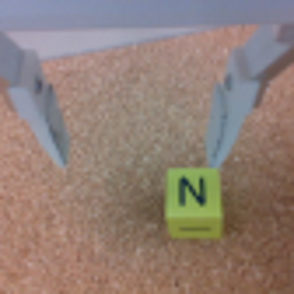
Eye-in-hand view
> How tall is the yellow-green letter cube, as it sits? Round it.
4cm.
